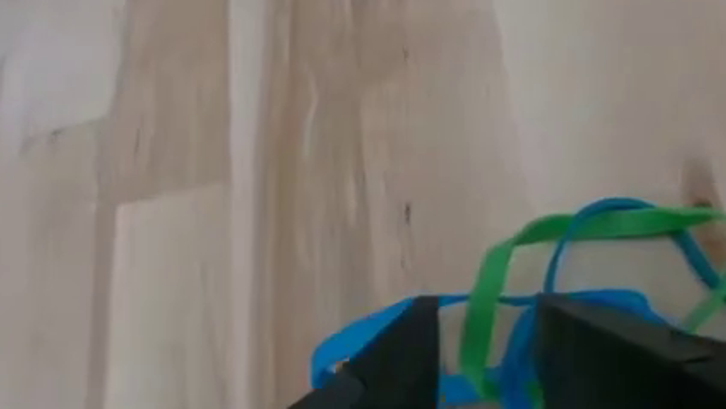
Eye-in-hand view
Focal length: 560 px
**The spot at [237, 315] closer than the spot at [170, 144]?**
Yep

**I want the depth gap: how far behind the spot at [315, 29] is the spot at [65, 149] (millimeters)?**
The spot at [65, 149] is 27 millimetres farther back.

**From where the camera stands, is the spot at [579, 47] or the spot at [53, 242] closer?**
The spot at [579, 47], by the look of it.

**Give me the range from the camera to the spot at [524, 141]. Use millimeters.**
Its depth is about 143 millimetres.

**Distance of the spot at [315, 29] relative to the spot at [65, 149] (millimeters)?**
Somewhere around 99 millimetres.

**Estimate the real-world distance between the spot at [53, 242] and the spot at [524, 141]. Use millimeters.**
They're about 157 millimetres apart.

